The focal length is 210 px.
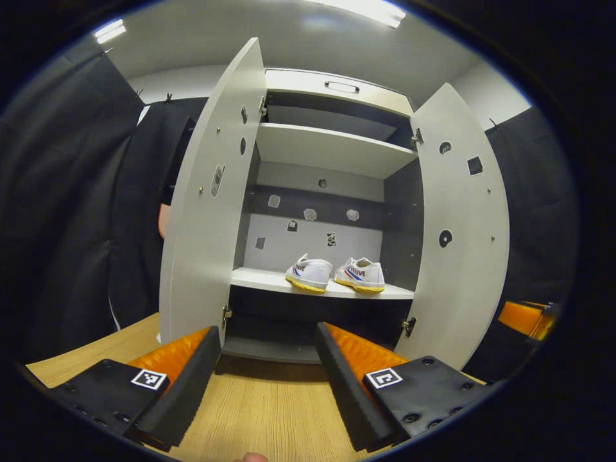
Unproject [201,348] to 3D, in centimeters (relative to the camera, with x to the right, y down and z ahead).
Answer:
(-6.2, 8.5, 9.6)

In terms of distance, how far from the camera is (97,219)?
1.739ft

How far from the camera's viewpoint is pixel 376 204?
735mm

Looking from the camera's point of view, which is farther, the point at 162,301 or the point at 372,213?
the point at 372,213

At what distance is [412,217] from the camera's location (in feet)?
1.79

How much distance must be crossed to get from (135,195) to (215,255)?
808 millimetres

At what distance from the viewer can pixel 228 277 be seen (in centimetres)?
39.6

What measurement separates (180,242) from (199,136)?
0.450ft

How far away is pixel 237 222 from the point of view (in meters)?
0.41

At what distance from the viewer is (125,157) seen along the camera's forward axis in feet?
2.18

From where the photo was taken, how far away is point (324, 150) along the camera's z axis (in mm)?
592

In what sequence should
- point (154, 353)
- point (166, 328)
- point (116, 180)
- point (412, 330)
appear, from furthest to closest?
point (116, 180), point (412, 330), point (166, 328), point (154, 353)

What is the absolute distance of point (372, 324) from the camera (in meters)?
0.62

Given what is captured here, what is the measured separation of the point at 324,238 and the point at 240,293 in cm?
36.6

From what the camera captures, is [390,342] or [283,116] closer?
[390,342]

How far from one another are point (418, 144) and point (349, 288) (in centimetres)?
51.0

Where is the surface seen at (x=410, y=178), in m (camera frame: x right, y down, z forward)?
(0.327, -0.180, 0.564)

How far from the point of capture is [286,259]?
704 millimetres

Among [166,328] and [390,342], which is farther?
[390,342]

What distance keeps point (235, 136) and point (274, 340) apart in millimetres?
553

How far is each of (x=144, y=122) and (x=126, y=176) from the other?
43.1 cm

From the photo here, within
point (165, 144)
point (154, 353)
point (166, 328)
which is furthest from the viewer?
point (165, 144)

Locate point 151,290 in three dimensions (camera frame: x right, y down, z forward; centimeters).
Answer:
(-74.6, 34.0, 74.7)
